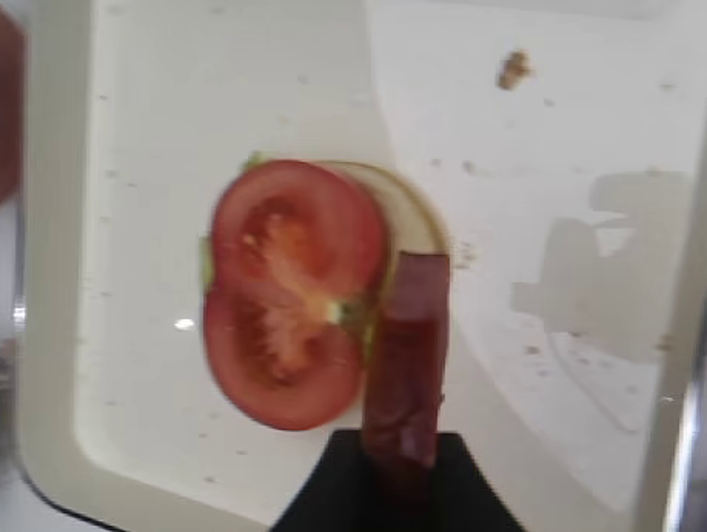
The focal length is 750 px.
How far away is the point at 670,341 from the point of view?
0.238 meters

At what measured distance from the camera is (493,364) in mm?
262

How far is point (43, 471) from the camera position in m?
0.324

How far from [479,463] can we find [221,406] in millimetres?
108

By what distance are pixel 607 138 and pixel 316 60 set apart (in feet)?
0.353

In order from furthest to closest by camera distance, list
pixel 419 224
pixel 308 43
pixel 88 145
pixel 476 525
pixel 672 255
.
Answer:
pixel 88 145 → pixel 308 43 → pixel 419 224 → pixel 672 255 → pixel 476 525

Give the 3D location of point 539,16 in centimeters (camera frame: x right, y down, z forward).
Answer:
(6.1, -8.1, 24.5)

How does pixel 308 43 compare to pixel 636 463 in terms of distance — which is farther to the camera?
pixel 308 43

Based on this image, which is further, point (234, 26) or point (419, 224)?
point (234, 26)

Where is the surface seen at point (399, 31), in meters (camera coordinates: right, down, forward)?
(0.016, -0.082, 0.264)

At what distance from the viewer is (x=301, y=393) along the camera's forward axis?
265 mm

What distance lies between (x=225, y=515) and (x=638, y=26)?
0.240 metres

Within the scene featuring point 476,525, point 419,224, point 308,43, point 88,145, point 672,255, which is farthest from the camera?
point 88,145

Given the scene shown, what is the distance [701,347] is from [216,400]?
185 mm

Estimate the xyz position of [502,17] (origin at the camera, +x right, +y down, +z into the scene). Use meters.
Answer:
(0.050, -0.082, 0.250)

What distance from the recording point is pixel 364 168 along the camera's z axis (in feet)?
0.870

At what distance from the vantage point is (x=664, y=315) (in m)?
0.238

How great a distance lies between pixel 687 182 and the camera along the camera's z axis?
0.232 meters

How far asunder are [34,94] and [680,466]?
271 millimetres

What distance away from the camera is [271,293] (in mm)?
263

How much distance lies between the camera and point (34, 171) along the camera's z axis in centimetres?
30.6

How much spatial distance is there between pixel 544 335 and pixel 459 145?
72mm

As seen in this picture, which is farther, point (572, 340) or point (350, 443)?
point (572, 340)
